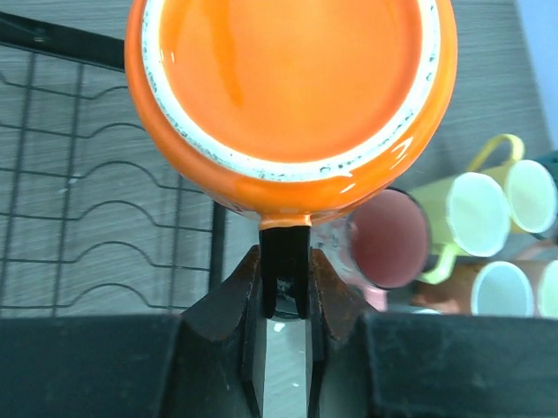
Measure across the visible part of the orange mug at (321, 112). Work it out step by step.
Physical size ≈ 7.8 cm
Opposite edges: (138, 112), (445, 112)
Size in pixels = 445 − 138 = 307 px
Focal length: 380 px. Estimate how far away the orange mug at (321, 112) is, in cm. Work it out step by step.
Depth = focal length × physical size / size in pixels = 380 × 7.8 / 307 = 9.7 cm
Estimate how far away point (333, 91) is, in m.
0.096
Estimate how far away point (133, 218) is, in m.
0.332
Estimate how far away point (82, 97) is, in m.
0.326
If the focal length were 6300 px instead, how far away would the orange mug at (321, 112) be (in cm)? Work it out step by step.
Depth = focal length × physical size / size in pixels = 6300 × 7.8 / 307 = 160.1 cm
